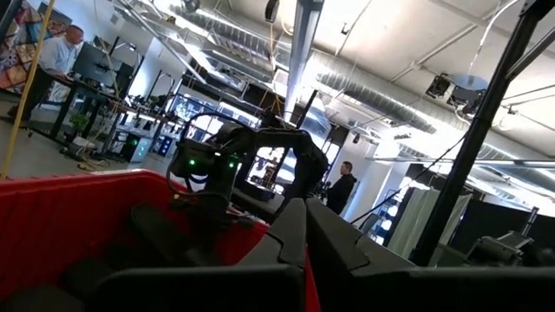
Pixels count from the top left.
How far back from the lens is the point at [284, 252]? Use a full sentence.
The distance from the camera to the point at [284, 252] is 6.4 cm.
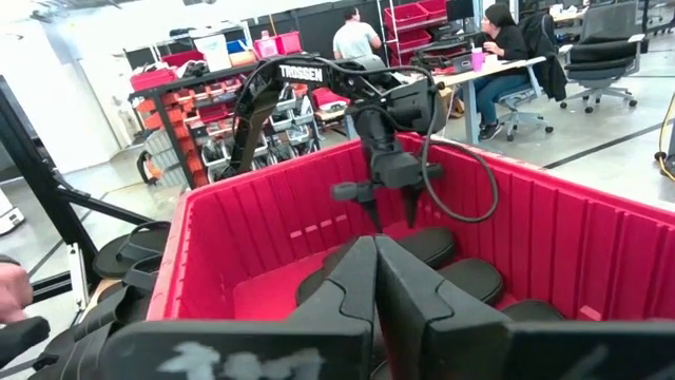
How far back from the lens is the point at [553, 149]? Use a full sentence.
The distance from the camera to the point at [553, 149] is 291.9 cm.
